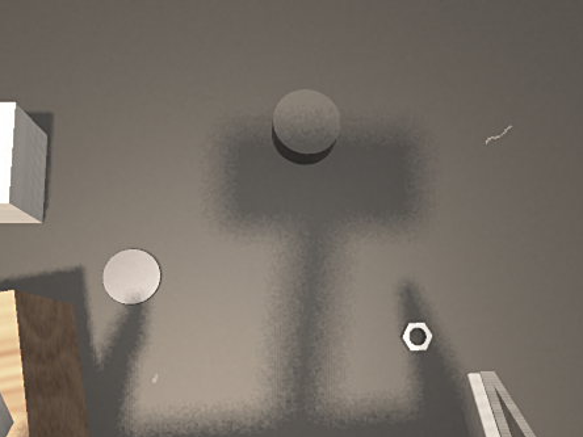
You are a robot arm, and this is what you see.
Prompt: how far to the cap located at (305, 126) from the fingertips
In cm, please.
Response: ~12.7 cm

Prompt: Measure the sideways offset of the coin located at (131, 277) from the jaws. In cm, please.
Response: left: 5.1 cm

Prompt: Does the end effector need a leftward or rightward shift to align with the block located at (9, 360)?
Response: left

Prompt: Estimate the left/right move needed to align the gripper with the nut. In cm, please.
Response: right: 5.2 cm

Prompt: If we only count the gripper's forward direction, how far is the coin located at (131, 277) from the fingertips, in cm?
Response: ~9.3 cm

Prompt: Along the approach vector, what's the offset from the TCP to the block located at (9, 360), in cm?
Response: ~3.6 cm

